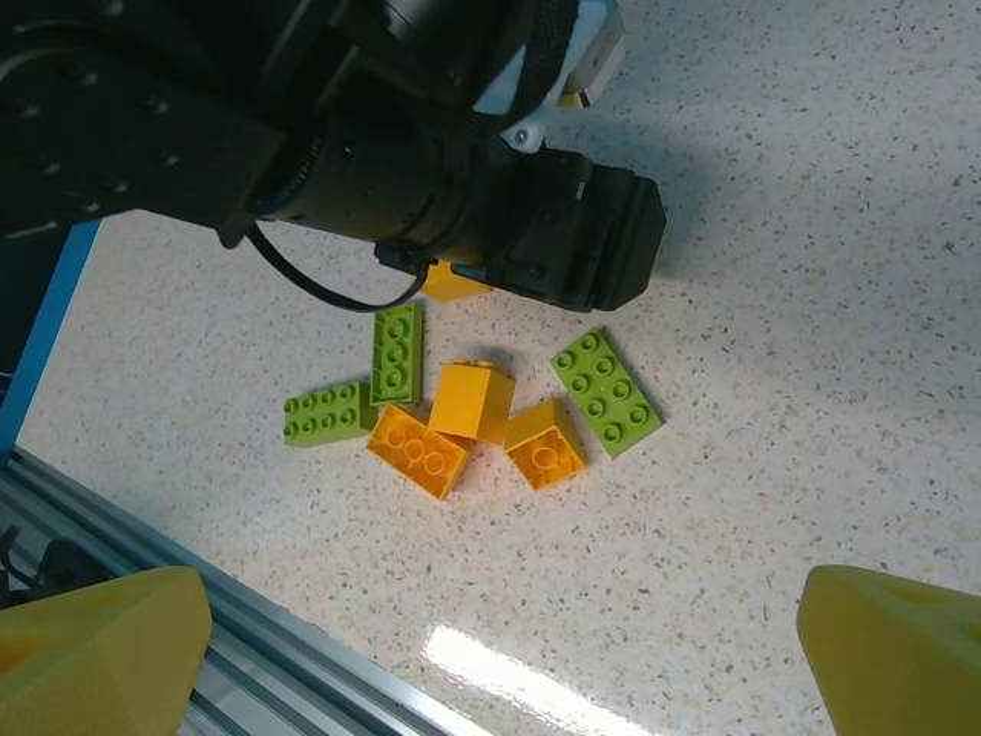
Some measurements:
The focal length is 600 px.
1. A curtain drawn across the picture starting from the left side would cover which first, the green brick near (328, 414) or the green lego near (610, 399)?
The green brick
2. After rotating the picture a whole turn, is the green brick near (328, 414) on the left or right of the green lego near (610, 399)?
Left
